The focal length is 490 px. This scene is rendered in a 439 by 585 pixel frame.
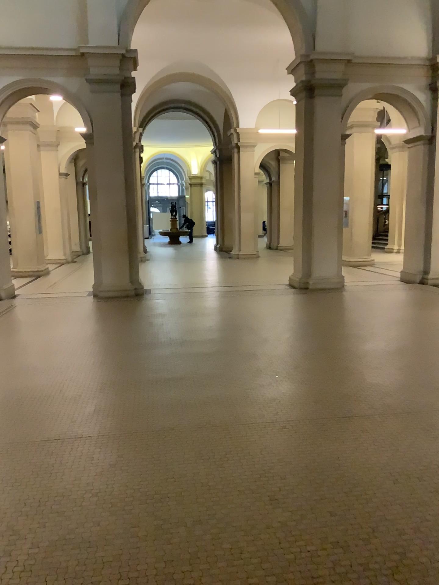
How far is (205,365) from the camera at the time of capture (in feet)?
16.0

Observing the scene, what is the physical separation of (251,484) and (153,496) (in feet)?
1.85

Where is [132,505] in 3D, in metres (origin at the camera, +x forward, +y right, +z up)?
(2.61, -0.46, -1.18)

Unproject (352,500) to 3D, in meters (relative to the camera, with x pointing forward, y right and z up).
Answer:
(2.62, 0.72, -1.16)

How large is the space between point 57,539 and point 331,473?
157 cm

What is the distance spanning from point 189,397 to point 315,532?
1.92m

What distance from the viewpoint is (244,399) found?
4074 millimetres

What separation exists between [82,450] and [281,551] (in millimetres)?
1548

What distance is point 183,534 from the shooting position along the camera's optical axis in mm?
2371

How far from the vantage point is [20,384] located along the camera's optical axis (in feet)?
14.6

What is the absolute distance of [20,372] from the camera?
15.5 feet

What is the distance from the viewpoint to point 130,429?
354 cm

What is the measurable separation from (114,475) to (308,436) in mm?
1350

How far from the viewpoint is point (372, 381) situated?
438 cm

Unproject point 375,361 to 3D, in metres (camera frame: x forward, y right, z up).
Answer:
(4.87, 1.57, -0.75)

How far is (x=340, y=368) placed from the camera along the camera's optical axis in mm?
4738

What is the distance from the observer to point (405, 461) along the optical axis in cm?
302
